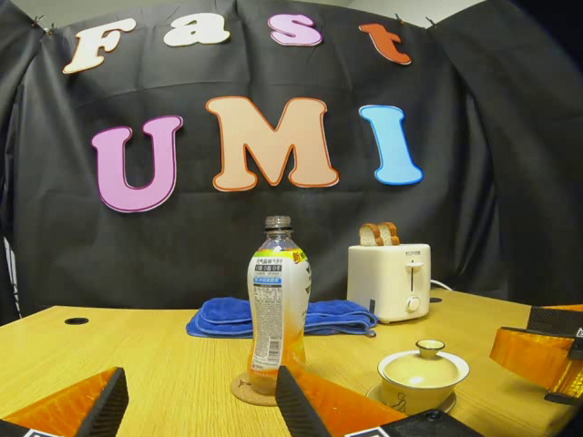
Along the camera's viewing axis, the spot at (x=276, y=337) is 0.254 m out.
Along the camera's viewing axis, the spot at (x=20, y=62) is 0.540 m out.
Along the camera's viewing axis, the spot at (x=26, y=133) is 0.539 m out.
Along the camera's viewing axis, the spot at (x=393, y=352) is 0.367 m out.
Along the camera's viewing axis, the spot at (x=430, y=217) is 0.865 m out.
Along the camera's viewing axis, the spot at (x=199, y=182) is 0.759 m out.
